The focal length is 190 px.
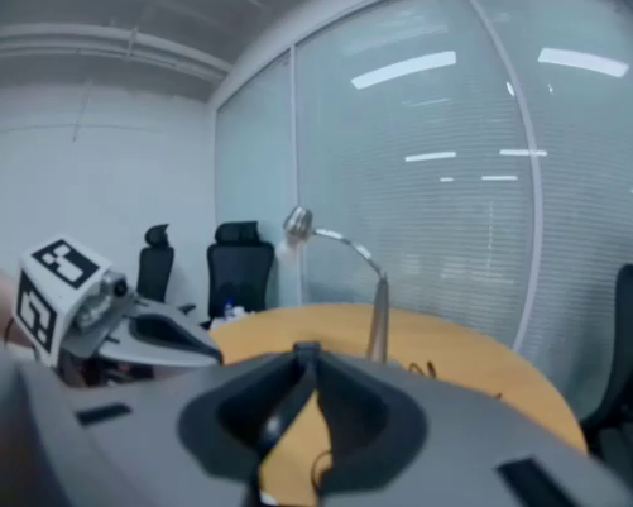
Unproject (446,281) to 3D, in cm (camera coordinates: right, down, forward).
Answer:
(51.4, 10.6, 66.8)

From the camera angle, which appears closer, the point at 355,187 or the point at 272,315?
the point at 272,315

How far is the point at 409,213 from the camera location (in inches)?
28.65

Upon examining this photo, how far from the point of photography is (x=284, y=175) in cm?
111.3

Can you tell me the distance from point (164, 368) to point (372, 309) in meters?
0.79

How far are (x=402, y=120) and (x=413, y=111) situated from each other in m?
0.06

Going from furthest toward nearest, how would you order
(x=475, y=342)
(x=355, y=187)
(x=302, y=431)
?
1. (x=355, y=187)
2. (x=475, y=342)
3. (x=302, y=431)

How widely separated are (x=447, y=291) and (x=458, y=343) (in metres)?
0.23

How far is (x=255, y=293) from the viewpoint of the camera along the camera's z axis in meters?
1.18

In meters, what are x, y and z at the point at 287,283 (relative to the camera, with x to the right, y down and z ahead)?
(-0.191, 0.200, 1.228)

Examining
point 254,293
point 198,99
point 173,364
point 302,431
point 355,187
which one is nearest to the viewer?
point 173,364

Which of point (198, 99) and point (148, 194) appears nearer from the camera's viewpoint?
point (148, 194)

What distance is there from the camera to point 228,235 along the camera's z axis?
4.096 feet

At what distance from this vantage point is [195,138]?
61.48 inches

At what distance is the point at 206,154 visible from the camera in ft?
5.45

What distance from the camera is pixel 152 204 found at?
1.35 m

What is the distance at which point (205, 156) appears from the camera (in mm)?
1652

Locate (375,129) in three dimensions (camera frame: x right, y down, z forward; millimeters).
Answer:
(270, -554, 753)

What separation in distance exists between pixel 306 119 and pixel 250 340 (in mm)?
1135

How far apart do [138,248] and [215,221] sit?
778 mm

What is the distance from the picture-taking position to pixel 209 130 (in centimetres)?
164.7

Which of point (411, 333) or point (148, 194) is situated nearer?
point (411, 333)

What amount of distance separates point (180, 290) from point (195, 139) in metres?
1.53
